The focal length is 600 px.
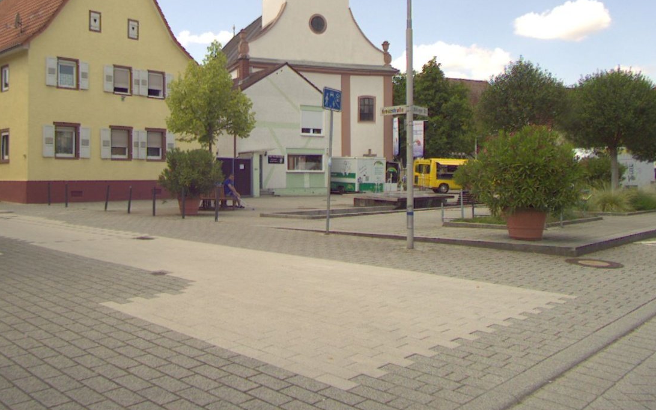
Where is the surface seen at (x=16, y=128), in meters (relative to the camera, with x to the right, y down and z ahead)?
(-13.69, -3.19, 24.40)

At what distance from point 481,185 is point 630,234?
3.01 m

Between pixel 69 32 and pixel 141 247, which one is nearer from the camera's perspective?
pixel 141 247

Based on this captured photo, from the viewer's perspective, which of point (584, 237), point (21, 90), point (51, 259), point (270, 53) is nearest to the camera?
point (51, 259)

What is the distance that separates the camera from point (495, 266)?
9426 millimetres

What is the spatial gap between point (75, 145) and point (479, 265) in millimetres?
21393

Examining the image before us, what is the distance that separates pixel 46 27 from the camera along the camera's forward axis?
2413 cm

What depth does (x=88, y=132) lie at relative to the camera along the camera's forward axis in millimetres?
25892

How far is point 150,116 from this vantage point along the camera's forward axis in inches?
1123

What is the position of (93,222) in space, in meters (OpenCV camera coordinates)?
(-6.51, 0.50, 15.90)

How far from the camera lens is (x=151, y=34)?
28445mm

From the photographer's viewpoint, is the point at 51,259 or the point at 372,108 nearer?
the point at 51,259

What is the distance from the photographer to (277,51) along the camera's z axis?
55528mm

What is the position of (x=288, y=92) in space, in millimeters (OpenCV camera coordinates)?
(-2548, -6923, 37706)

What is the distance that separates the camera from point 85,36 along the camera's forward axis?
25.6m

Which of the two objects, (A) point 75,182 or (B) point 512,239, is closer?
(B) point 512,239

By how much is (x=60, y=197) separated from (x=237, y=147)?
42.2 feet

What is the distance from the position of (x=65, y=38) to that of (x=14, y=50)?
230cm

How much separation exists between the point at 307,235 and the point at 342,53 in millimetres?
47997

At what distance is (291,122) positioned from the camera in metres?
37.9

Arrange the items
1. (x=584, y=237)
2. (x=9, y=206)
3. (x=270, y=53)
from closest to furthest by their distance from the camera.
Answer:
(x=584, y=237) → (x=9, y=206) → (x=270, y=53)

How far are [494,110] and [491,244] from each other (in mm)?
5563

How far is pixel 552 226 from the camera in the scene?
14.2m
